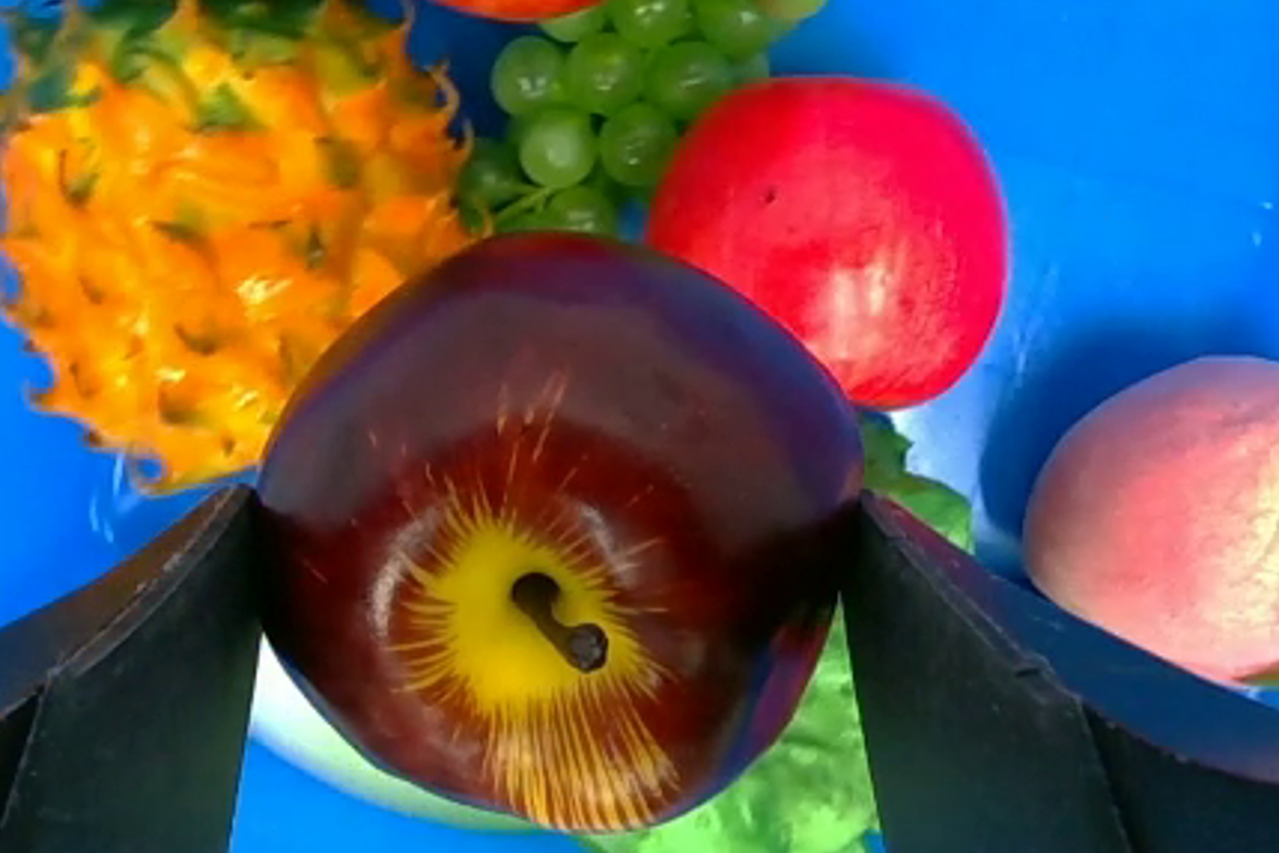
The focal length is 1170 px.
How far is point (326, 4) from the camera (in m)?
0.23
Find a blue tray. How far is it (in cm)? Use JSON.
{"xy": [1223, 7], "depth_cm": 28.5}
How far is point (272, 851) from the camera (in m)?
0.26
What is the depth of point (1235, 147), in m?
0.29
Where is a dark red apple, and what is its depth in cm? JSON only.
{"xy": [561, 481], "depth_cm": 11.7}
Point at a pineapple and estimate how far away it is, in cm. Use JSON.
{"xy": [225, 147], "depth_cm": 21.2}
